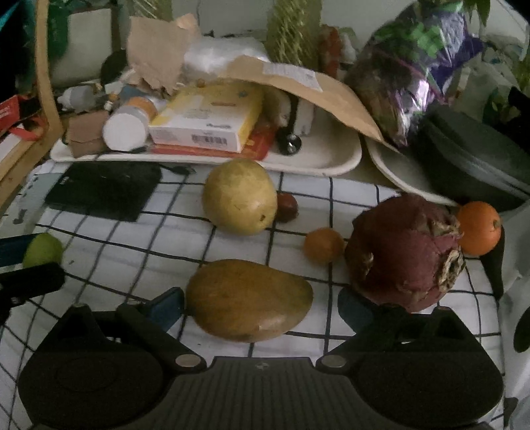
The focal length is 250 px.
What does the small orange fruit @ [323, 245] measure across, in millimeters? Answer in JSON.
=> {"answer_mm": 29}
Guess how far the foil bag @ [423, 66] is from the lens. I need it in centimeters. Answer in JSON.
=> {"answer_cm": 17.1}
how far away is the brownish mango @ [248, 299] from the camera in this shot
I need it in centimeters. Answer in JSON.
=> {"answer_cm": 12.2}
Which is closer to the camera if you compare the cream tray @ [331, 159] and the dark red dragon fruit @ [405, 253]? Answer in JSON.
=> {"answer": "dark red dragon fruit"}
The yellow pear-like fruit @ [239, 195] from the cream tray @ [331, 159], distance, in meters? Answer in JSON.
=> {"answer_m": 0.126}
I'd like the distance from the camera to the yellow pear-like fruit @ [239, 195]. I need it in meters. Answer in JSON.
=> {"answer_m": 0.155}
